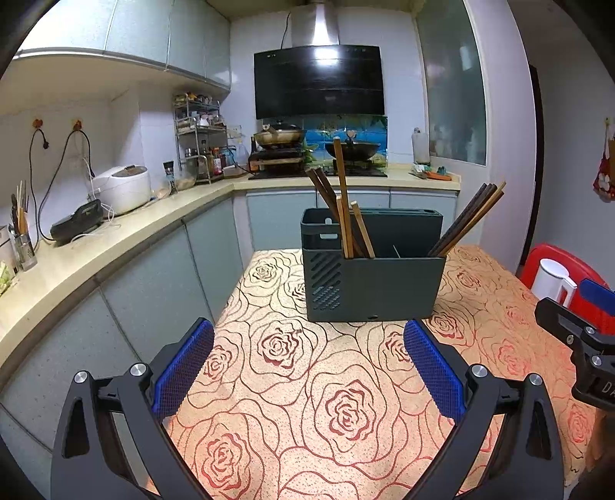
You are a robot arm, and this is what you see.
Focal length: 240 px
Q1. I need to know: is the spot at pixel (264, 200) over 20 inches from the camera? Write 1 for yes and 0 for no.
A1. 1

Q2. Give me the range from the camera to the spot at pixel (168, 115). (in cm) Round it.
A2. 103 centimetres

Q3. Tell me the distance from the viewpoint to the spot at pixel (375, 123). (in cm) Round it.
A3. 141 centimetres

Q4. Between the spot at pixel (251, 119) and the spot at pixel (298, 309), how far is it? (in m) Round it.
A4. 1.58 metres

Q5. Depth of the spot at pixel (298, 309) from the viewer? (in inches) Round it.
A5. 16 inches

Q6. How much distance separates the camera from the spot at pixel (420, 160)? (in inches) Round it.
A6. 55 inches

